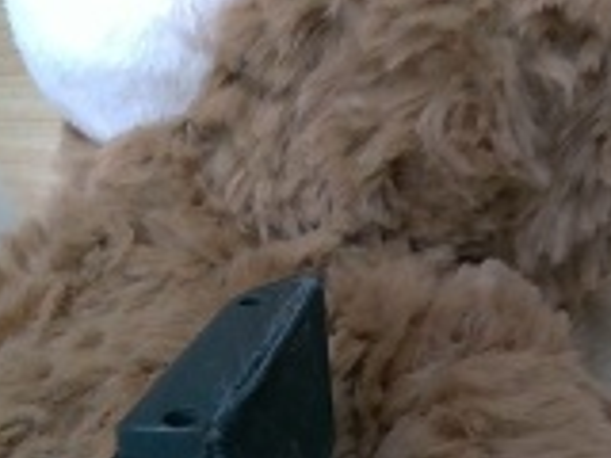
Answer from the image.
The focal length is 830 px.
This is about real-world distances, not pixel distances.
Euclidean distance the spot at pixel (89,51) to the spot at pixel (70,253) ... 31 mm
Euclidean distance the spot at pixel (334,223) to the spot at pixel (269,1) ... 33 mm
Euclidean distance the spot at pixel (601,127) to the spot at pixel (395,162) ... 34 mm
